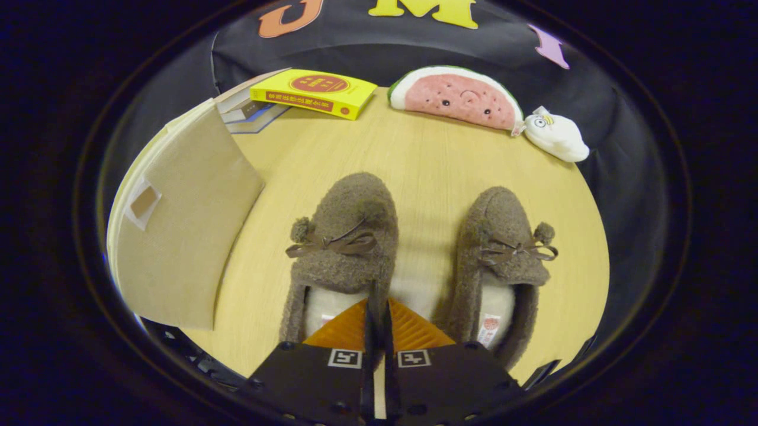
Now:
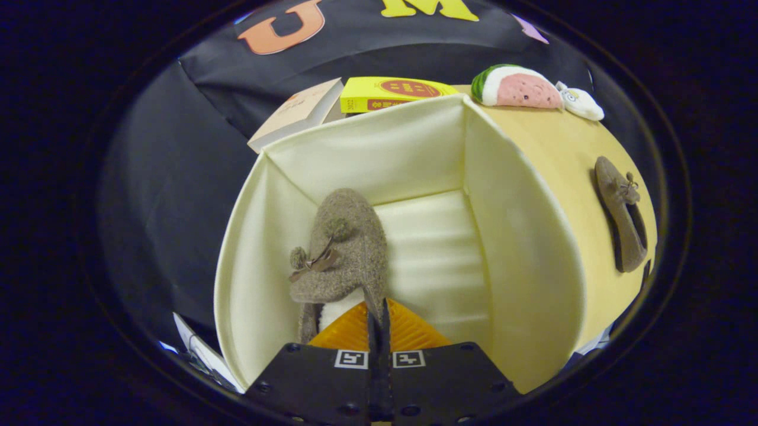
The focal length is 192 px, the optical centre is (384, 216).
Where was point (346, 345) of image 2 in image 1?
on the gripper
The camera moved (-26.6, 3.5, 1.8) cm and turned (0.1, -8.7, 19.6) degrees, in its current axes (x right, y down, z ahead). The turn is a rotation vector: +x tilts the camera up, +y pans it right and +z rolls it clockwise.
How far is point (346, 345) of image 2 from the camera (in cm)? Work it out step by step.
Same point in image 1: it moves with the camera, so can't triangulate
Depth: about 7.2 cm
